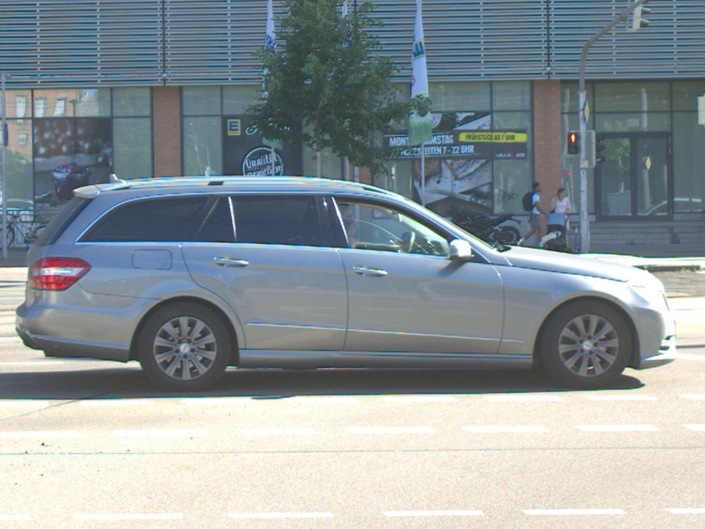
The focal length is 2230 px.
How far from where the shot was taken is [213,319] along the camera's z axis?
1559 centimetres

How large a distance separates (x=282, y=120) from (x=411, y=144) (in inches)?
132

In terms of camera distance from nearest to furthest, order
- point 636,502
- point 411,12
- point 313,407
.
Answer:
point 636,502 → point 313,407 → point 411,12

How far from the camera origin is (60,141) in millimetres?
63114

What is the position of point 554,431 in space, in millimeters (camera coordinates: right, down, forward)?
(1216, 1003, 13589)

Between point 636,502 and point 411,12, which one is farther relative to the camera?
point 411,12

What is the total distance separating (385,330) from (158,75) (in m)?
47.3

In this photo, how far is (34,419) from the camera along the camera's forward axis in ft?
46.4

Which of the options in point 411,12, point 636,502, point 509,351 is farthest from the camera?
point 411,12

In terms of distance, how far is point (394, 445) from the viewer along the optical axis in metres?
12.8

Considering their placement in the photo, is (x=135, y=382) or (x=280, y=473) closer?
(x=280, y=473)

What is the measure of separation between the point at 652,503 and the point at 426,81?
52093 millimetres

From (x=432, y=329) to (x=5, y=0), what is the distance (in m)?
48.3

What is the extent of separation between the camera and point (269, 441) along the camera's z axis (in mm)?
13058

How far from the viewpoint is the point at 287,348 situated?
15.7 meters

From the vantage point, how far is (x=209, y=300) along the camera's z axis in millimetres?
15577

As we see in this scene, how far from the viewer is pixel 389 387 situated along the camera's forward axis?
16290 mm

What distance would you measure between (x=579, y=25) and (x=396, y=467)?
5140cm

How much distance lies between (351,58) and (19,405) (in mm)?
39436

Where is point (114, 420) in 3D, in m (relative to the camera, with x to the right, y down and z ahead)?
(-1.50, 0.97, 14.06)

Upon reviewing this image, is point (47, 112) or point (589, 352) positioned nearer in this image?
point (589, 352)

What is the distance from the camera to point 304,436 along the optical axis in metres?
13.4

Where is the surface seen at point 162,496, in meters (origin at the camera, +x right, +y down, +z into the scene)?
(-0.92, 1.12, 10.86)
